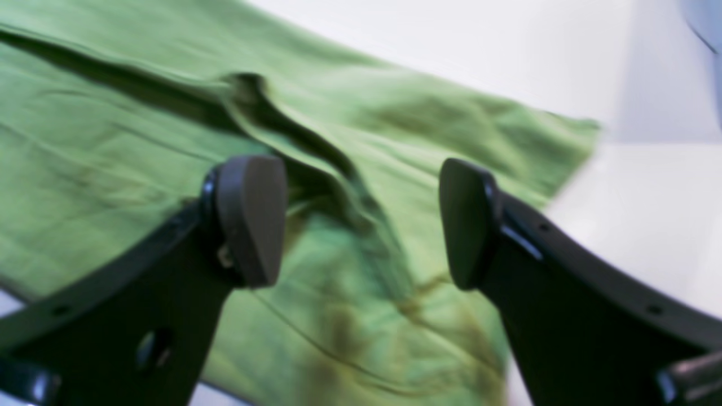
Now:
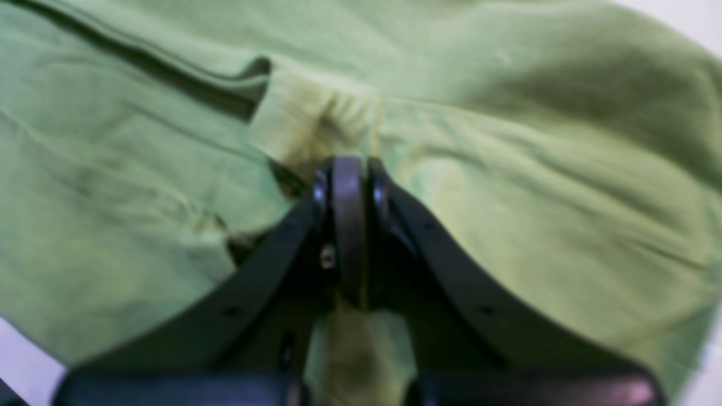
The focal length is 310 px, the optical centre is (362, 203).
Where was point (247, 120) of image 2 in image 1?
[206, 141]
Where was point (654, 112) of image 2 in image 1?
[461, 137]
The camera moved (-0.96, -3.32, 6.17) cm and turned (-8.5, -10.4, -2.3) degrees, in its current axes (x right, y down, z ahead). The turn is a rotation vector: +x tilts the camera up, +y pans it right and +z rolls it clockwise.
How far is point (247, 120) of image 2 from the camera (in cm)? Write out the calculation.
Match in image 1: (206, 141)
Lens distortion: small
With the camera's turn undone = (206, 141) rotated by (8.5, 10.4, 2.3) degrees = (270, 92)
Shift in y = 92 − 120 = -28 px
Pixels from centre = 92 − 203 = -111 px
Depth = (focal length × move down − pixels from centre × move ahead) ÷ shift = (310 × (-3.32) − (-111) × 6.17) ÷ (-28) = (-1029.2 − (-684.87)) ÷ (-28) = -344.33 ÷ (-28) = 12.3 cm
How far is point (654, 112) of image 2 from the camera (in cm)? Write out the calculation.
Match in image 1: (461, 137)
Lens distortion: small
With the camera's turn undone = (461, 137) rotated by (8.5, 10.4, 2.3) degrees = (538, 85)
Shift in x = 538 − 654 = -116 px
Pixels from centre = 538 − 362 = 176 px
Depth = (focal length × move right − pixels from centre × move ahead) ÷ shift = (310 × (-0.96) − 176 × 6.17) ÷ (-116) = (-297.6 − 1085.92) ÷ (-116) = -1383.52 ÷ (-116) = 11.9 cm
